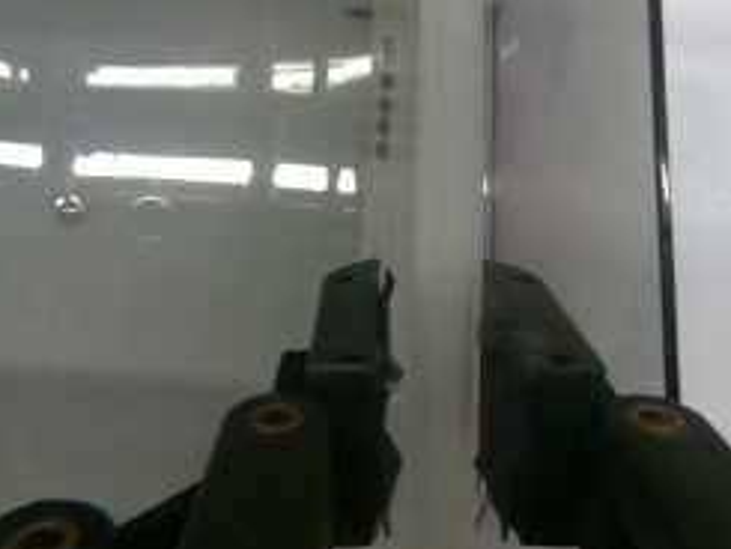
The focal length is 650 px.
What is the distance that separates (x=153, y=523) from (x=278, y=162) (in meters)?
0.13

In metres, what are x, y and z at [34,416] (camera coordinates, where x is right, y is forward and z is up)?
(-0.086, 0.167, -0.037)

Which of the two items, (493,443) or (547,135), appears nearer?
(493,443)

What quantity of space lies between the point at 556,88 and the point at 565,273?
0.05 meters

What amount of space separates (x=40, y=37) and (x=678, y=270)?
0.19m

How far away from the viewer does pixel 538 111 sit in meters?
0.18

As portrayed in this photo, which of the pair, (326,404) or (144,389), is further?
(144,389)

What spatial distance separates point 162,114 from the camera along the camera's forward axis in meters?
0.18

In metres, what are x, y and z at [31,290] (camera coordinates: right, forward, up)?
(-0.090, 0.173, -0.004)

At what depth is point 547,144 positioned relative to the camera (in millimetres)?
182

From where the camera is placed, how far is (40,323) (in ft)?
0.56

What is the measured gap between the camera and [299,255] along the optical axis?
174mm

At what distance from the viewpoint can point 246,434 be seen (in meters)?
0.07

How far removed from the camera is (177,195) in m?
0.18

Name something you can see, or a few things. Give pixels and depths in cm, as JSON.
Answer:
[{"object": "white phone", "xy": [428, 225], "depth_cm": 8.8}]

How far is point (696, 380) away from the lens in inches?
6.68

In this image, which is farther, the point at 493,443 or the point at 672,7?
the point at 672,7
